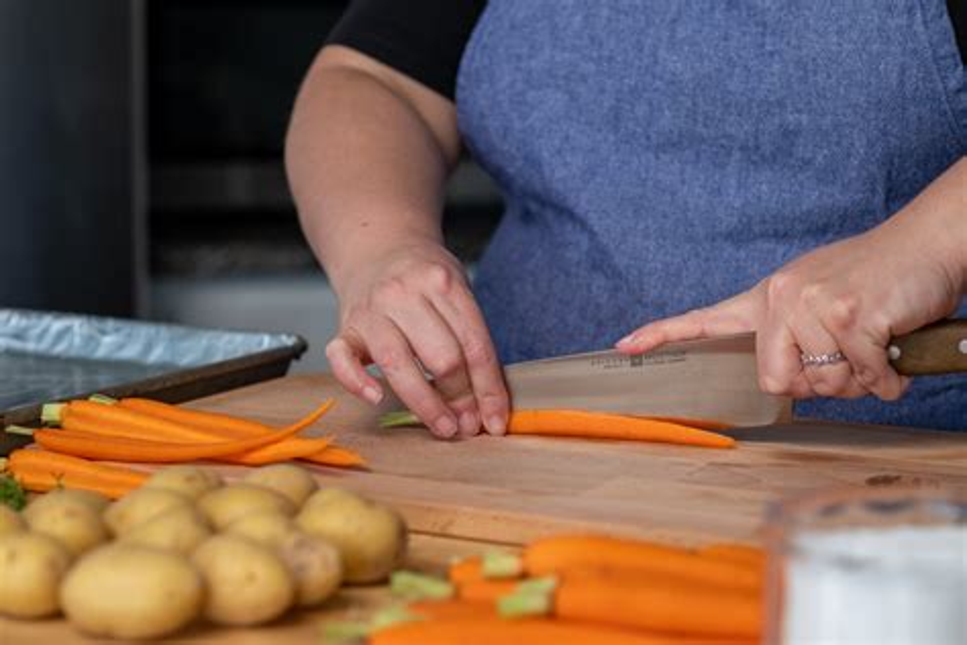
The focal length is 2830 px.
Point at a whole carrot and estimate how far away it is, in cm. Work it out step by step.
Position in the image: (592, 427)
Edges: (384, 415), (731, 439)
Apparent size = sqrt((731 - 384)^2 + (439 - 415)^2) = 348 px
Real size ≈ 22.3 cm
Depth = focal length * real size / apparent size = 2830 * 22.3 / 348 = 181.3 cm
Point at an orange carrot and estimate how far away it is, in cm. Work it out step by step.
Position in the image: (184, 431)
Edges: (60, 415), (327, 445)
Apparent size = sqrt((327 - 60)^2 + (445 - 415)^2) = 269 px
Real size ≈ 16.7 cm
Depth = focal length * real size / apparent size = 2830 * 16.7 / 269 = 175.7 cm
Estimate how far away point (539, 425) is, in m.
1.83
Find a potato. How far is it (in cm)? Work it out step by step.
Position in the image: (355, 531)
Edges: (309, 499), (398, 562)
Apparent size = sqrt((398 - 309)^2 + (562 - 499)^2) = 109 px
Real size ≈ 5.6 cm
Depth = focal length * real size / apparent size = 2830 * 5.6 / 109 = 145.4 cm
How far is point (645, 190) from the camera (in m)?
1.97
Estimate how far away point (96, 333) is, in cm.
216.3
